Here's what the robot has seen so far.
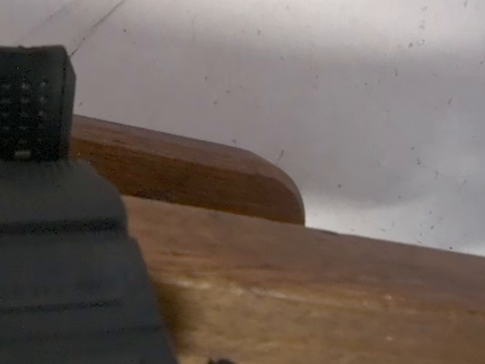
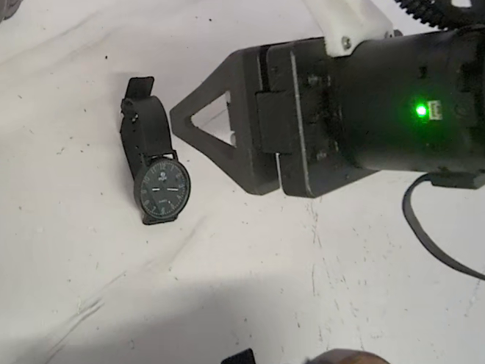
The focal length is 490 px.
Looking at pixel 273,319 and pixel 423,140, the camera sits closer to pixel 423,140.
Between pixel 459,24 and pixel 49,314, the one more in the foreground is pixel 459,24.
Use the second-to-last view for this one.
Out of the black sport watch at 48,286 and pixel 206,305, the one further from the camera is pixel 206,305.
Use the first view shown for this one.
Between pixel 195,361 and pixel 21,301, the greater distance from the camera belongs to pixel 195,361.
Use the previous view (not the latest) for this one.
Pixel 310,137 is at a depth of 0.218m.
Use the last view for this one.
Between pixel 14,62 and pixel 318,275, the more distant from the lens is pixel 318,275.
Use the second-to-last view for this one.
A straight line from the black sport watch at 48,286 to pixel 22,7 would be 0.106m long.
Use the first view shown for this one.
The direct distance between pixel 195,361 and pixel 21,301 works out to 0.048m.
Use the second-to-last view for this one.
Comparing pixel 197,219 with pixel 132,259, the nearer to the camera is pixel 132,259.
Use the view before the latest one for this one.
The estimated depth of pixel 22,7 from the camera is 0.143m.
